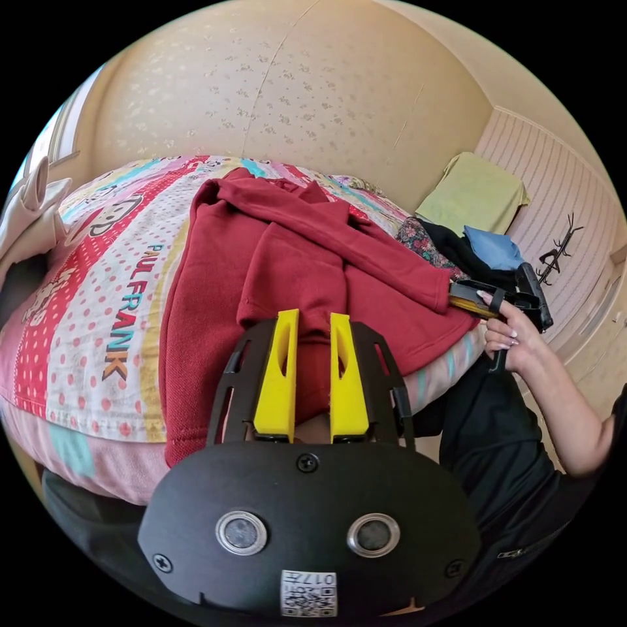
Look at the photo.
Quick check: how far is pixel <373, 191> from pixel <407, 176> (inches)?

Approximately 26.6 in.

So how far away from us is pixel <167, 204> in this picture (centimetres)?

Approximately 25.8 cm.

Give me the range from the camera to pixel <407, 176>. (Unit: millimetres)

Approximately 1509 mm.

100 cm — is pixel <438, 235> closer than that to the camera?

Yes.

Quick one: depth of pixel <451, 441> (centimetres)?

Approximately 28.5 cm.

